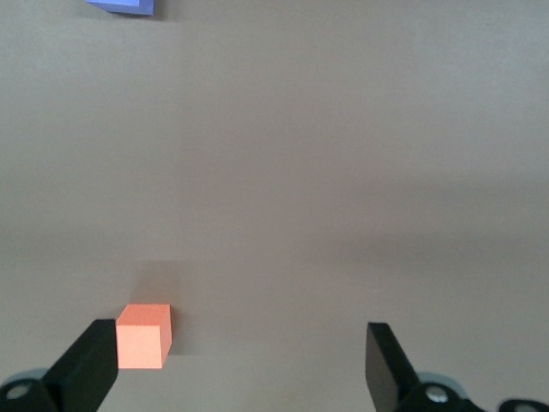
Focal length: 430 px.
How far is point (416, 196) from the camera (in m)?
0.576
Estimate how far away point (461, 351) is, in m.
0.625
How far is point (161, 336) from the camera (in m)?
0.554
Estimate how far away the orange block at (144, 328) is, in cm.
56.4
